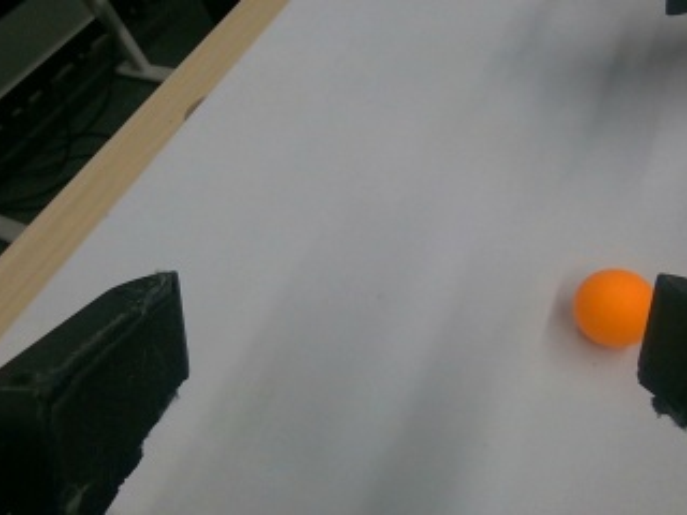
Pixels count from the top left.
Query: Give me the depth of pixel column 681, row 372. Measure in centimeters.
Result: 7.6 centimeters.
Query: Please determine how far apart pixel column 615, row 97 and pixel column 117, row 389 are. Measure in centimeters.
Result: 38.4 centimeters.
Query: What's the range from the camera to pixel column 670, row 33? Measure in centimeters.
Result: 35.7 centimeters.
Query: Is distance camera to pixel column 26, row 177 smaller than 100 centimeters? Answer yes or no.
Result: No.
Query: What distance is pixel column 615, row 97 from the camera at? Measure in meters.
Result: 0.336 meters.
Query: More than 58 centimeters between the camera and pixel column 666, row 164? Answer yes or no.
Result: No.
